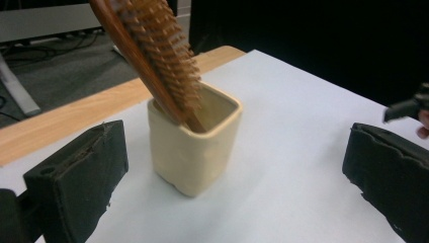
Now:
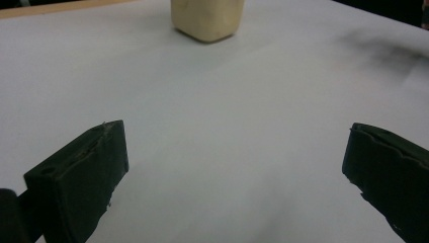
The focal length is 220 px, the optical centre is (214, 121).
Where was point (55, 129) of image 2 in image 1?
out of view
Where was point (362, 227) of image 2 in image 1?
out of view
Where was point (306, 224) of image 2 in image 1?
out of view
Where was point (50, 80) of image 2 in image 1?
out of view
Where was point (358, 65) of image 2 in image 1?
[355, 201]
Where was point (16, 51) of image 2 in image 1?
out of view
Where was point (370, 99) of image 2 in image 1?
out of view
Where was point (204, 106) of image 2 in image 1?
out of view
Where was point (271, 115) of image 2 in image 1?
out of view
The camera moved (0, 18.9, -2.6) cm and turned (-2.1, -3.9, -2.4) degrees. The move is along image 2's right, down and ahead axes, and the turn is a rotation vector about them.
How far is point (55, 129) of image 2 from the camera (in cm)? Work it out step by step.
Match in image 1: out of view, so can't triangulate
Estimated depth: about 17.2 cm
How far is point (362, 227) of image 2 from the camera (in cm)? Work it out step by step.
Match in image 1: out of view, so can't triangulate
Estimated depth: about 14.5 cm
